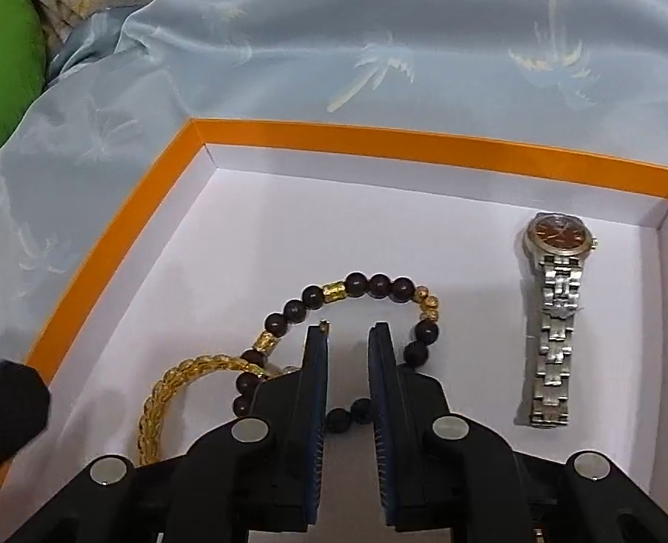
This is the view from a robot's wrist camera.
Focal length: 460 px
Q1. Where in the image do you see an orange-rimmed box, and how far from the camera (in meters)?
A1. (440, 142), 0.154 m

Q2. Need depth of point (608, 331) from the camera. (in meters)
A2. Depth: 0.129 m.

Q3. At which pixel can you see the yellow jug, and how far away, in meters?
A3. I'd need a view that shows the yellow jug, and this one doesn't.

